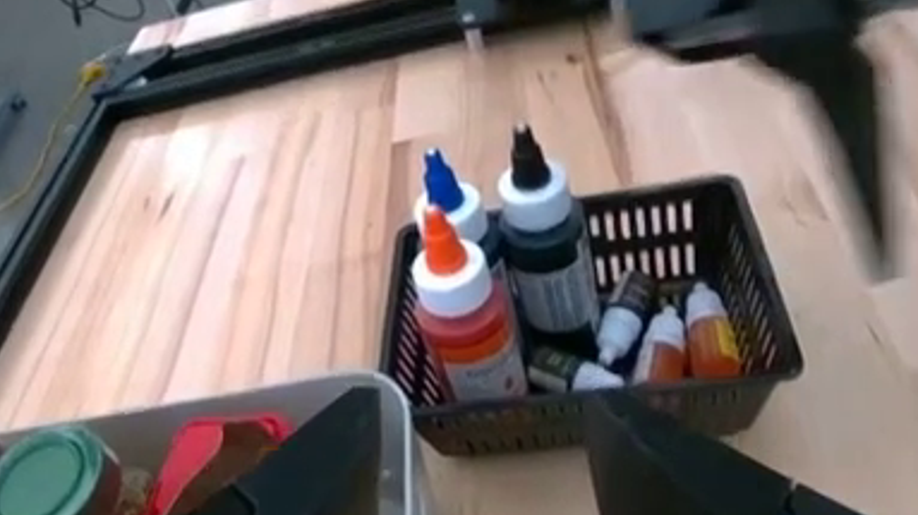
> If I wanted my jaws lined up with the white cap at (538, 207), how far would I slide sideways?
0.035 m to the right.
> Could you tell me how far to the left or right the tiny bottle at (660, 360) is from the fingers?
0.088 m to the right.
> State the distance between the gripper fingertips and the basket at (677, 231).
0.268 m.
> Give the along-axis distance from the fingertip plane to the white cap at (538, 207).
0.193 m.
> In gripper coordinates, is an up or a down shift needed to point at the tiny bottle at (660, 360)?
Down.
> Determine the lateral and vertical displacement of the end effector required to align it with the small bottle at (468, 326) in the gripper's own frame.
0.008 m to the right, then 0.054 m down.
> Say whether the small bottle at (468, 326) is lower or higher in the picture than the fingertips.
Higher.
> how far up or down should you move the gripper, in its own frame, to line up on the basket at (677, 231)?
0.038 m down.
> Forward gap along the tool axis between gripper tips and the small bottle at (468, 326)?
0.169 m.
